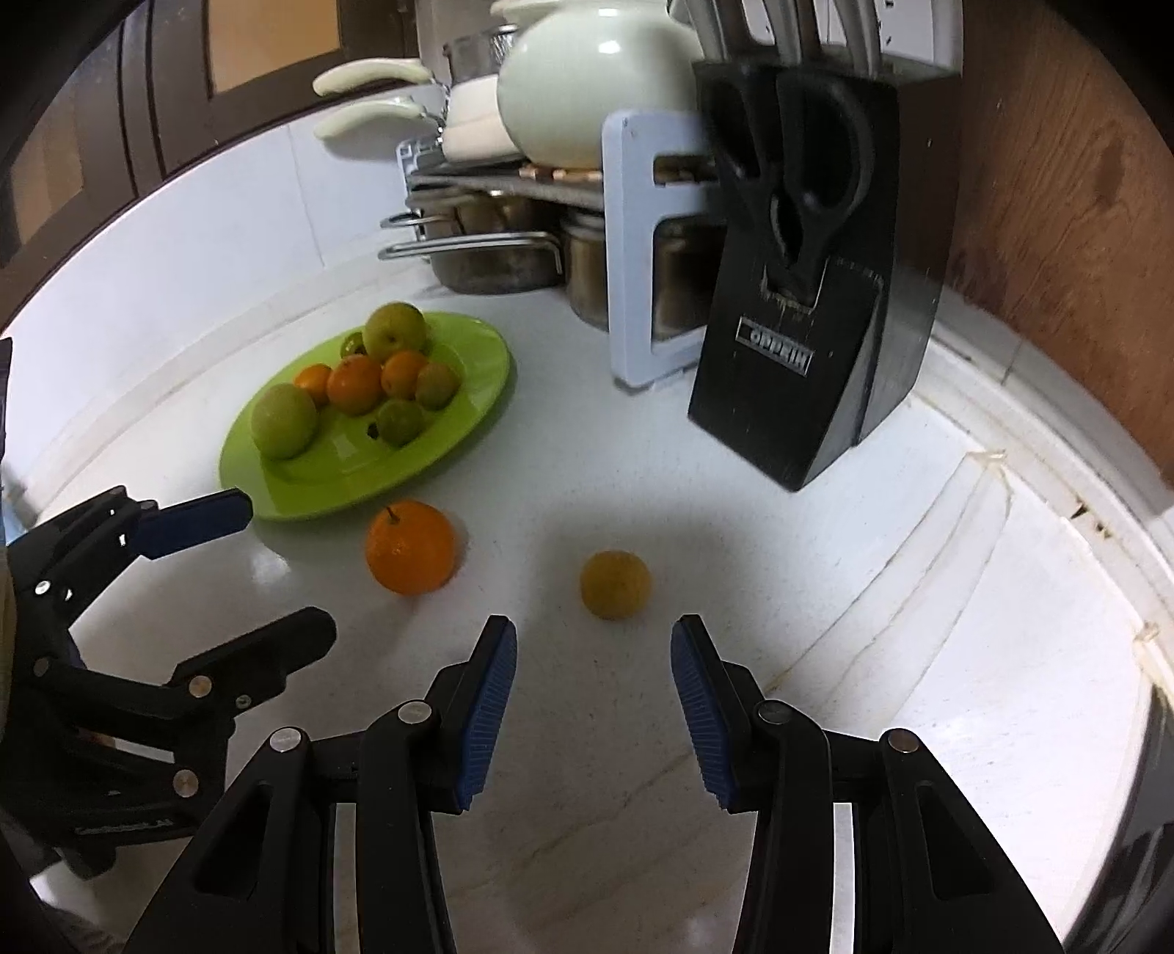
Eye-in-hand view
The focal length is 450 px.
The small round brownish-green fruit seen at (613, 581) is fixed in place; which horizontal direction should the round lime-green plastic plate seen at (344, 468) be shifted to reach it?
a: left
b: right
b
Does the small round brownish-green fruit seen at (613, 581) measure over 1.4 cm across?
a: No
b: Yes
b
